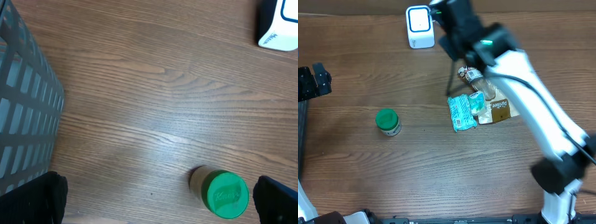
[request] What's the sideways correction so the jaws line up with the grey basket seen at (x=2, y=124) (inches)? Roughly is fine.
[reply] left: 5
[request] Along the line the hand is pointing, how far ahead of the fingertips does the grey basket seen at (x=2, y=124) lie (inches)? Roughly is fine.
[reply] 2
